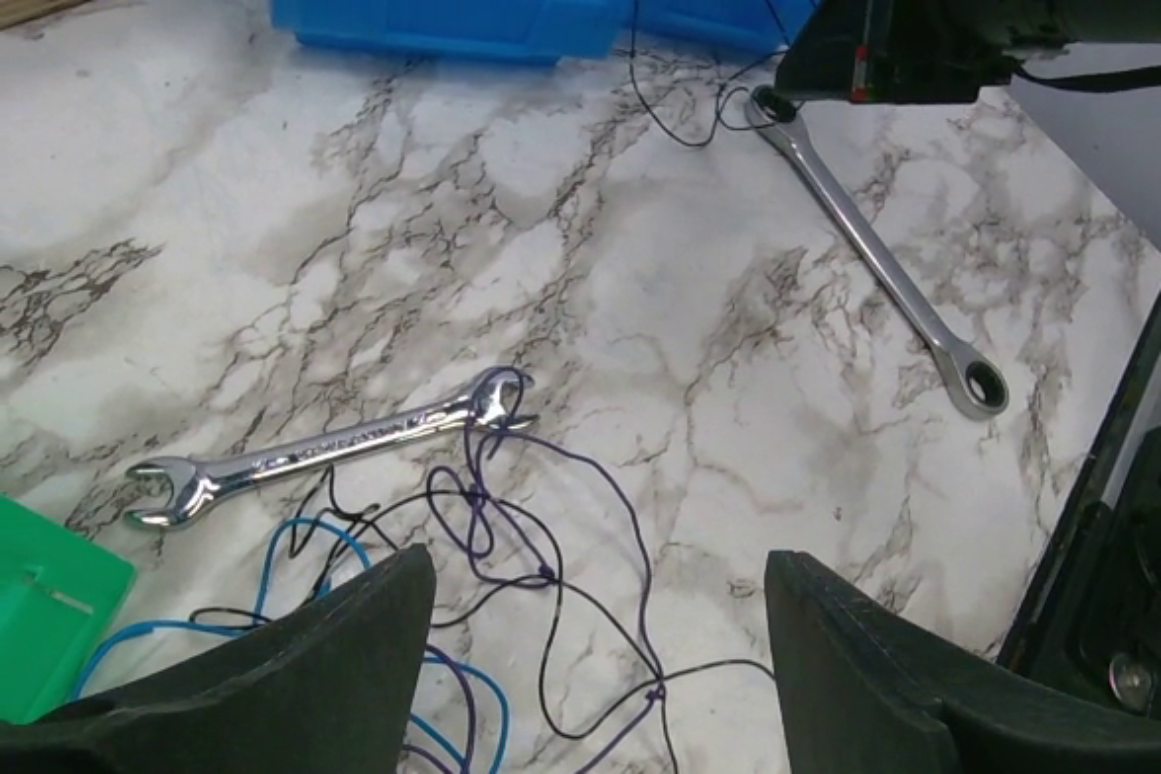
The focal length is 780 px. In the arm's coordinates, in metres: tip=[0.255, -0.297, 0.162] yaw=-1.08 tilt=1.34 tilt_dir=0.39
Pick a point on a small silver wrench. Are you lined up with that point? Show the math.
Small silver wrench: pixel (976, 386)
Where the gripper would land if lowered straight down: (459, 695)
Gap right in the picture ≈ 0.275 m
Gap up in the picture ≈ 0.188 m
Picture right, in the arm's axes = (cos(yaw), sin(yaw)) = (cos(-1.08), sin(-1.08)) = (0.471, -0.882)
Picture up, in the arm's axes = (-sin(yaw), cos(yaw)) = (0.882, 0.471)
Move = gap right × picture right + gap up × picture up = 0.275 × (0.471, -0.882) + 0.188 × (0.882, 0.471) = (0.295, -0.154) m
Target = tip + move = (0.255, -0.297) + (0.295, -0.154) = (0.550, -0.451) m
Distance to move = √(0.295² + (-0.154)²) = 0.333 m
Lined up (within 0.02 m)? 0.333 ≥ 0.02, so no
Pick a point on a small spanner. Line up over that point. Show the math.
Small spanner: pixel (200, 484)
Where the gripper would land if lowered straight down: (459, 695)
Gap right in the picture ≈ -0.094 m
Gap up in the picture ≈ 0.062 m
Picture right, in the arm's axes = (cos(yaw), sin(yaw)) = (cos(-1.08), sin(-1.08)) = (0.471, -0.882)
Picture up, in the arm's axes = (-sin(yaw), cos(yaw)) = (0.882, 0.471)
Move = gap right × picture right + gap up × picture up = -0.094 × (0.471, -0.882) + 0.062 × (0.882, 0.471) = (0.010, 0.112) m
Target = tip + move = (0.255, -0.297) + (0.010, 0.112) = (0.265, -0.185) m
Distance to move = √(0.010² + 0.112²) = 0.112 m
Lined up before moving (within 0.02 m)? 0.112 ≥ 0.02, so no
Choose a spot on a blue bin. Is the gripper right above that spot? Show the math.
Blue bin: pixel (502, 26)
Where the gripper would land if lowered straight down: (459, 695)
Gap right in the picture ≈ -0.018 m, after correcting for the viewing angle (in raw pixels, the point is right of the landing spot)
Gap up in the picture ≈ 0.285 m
Picture right, in the arm's axes = (cos(yaw), sin(yaw)) = (cos(-1.08), sin(-1.08)) = (0.471, -0.882)
Picture up, in the arm's axes = (-sin(yaw), cos(yaw)) = (0.882, 0.471)
Move = gap right × picture right + gap up × picture up = -0.018 × (0.471, -0.882) + 0.285 × (0.882, 0.471) = (0.243, 0.150) m
Target = tip + move = (0.255, -0.297) + (0.243, 0.150) = (0.498, -0.147) m
Distance to move = √(0.243² + 0.150²) = 0.286 m
Lined up (within 0.02 m)? 0.286 ≥ 0.02, so no
